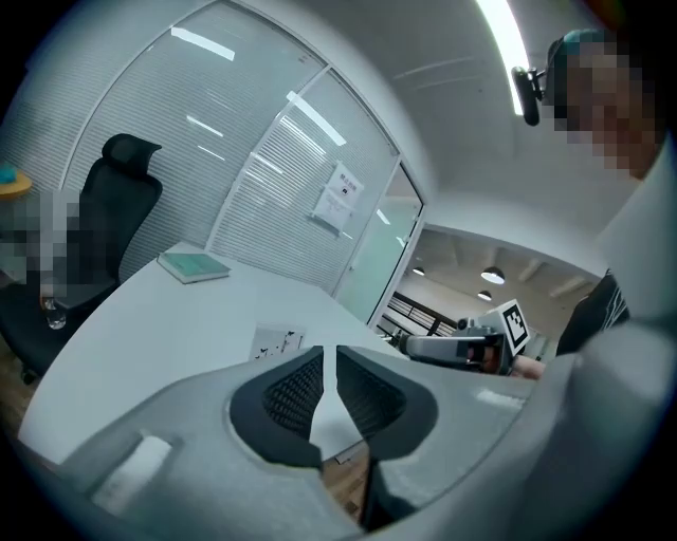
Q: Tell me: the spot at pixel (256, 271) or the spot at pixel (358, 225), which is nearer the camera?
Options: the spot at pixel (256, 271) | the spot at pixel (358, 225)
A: the spot at pixel (256, 271)
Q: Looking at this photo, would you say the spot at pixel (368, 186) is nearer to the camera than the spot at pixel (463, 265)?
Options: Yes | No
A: Yes
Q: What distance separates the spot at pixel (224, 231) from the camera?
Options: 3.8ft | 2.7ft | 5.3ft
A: 2.7ft
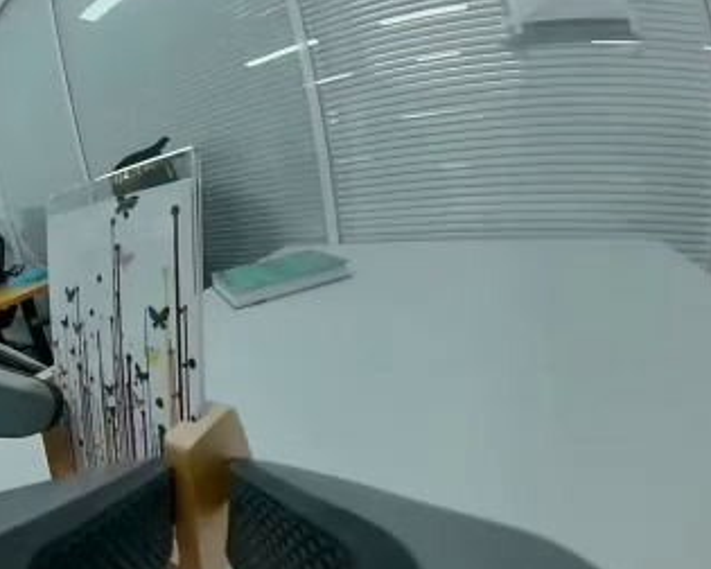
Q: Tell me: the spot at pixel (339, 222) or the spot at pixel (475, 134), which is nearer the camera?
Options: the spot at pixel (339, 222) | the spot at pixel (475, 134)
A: the spot at pixel (475, 134)
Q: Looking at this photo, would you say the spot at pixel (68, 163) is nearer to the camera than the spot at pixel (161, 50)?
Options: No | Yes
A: No
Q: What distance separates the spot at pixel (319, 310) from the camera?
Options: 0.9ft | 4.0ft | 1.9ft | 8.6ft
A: 1.9ft
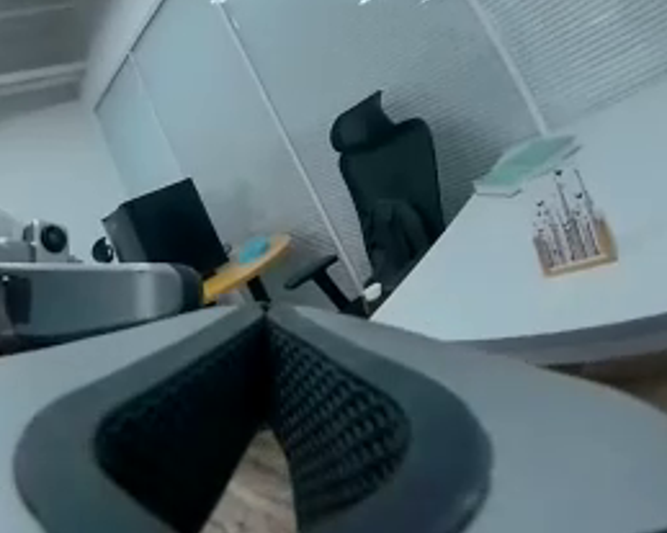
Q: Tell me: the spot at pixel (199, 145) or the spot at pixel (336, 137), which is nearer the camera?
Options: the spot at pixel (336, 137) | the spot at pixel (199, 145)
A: the spot at pixel (336, 137)
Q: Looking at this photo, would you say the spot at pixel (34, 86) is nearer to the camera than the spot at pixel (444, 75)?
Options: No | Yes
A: No
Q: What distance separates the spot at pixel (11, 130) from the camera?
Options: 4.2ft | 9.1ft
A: 9.1ft
